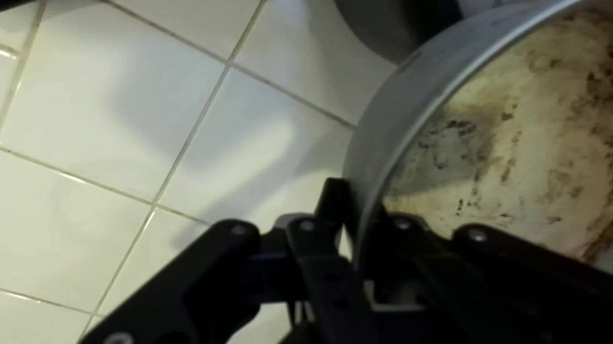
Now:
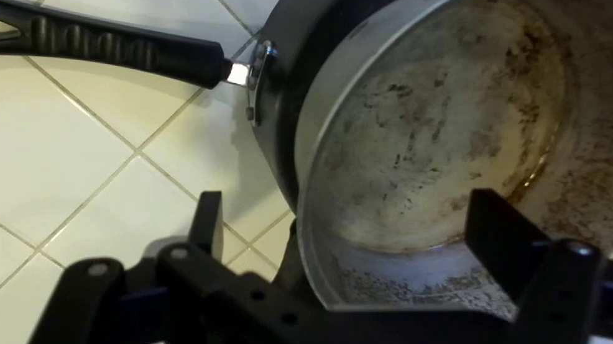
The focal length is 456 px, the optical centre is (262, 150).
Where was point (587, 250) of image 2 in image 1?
on the gripper
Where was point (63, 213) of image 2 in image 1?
[164, 159]
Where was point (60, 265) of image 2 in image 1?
[175, 214]
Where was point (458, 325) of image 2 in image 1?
on the gripper
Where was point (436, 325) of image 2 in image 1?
on the gripper
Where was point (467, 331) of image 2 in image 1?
on the gripper
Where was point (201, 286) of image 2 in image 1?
on the gripper
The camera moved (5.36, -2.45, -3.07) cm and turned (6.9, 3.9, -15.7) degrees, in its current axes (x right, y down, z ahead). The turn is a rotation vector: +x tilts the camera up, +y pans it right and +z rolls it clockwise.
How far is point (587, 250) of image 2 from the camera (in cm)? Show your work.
Match in image 1: it moves with the camera, so can't triangulate
Estimated depth ≈ 11.4 cm
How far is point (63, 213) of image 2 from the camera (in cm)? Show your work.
Match in image 1: (164, 159)
Lens distortion: small
With the camera's turn undone = (164, 159) rotated by (-6.9, -3.9, 15.7) degrees = (124, 182)
Parallax in x = 124 - 63 = 61 px
Pixels from centre = 124 - 262 = -138 px
Depth = (focal length * move right - pixels from centre * move ahead) / parallax = (456 * 5.36 - (-138) * (-3.07)) / 61 = (2444.16 - 423.66) / 61 = 2020.5 / 61 = 33.1 cm
